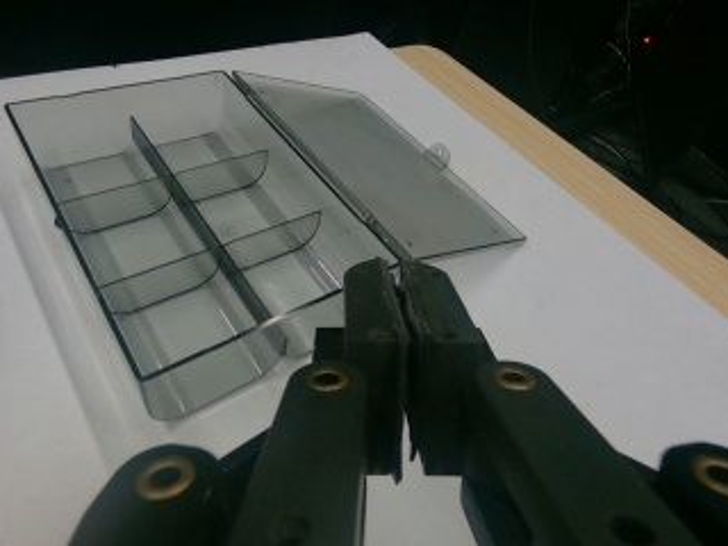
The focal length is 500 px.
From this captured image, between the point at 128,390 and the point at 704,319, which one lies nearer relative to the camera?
the point at 128,390

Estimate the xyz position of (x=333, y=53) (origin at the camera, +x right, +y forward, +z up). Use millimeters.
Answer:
(-28, 442, 197)

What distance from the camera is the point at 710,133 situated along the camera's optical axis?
5.002 feet

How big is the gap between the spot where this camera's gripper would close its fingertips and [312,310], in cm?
9.8

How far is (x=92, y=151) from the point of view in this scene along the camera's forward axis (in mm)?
288

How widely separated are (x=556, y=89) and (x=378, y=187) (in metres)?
1.487

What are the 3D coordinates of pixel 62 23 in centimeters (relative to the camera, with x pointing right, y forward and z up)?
(-28.8, 46.0, 23.8)

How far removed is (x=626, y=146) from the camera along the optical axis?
1.667 metres

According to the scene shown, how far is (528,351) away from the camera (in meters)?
0.266

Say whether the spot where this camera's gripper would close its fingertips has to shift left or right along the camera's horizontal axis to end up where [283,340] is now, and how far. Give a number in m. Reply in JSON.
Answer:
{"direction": "left", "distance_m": 0.040}

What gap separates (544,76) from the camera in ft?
5.029

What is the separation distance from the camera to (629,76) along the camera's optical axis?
1.592 metres

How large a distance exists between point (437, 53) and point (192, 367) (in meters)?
0.461

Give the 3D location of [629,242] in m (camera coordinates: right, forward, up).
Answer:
(0.183, 0.346, 0.021)

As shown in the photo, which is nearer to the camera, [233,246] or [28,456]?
[28,456]

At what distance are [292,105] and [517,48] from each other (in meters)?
1.296

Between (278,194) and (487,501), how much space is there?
0.255 metres

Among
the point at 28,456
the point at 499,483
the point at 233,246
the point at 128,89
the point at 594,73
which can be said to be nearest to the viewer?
the point at 499,483

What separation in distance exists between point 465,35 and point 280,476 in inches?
58.68

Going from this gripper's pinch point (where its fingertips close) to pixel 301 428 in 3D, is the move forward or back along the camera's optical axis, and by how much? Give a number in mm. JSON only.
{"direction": "back", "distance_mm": 51}

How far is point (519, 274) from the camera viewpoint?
0.997ft

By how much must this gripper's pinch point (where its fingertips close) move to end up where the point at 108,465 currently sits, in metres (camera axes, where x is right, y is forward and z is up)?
(-0.104, 0.075, -0.068)

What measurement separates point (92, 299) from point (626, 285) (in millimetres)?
308

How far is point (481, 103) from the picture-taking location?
47.3cm

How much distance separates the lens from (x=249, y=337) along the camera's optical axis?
18.9 cm

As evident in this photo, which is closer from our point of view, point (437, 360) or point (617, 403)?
point (437, 360)

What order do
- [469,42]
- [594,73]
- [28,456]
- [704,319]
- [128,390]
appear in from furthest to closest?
[594,73], [469,42], [704,319], [128,390], [28,456]
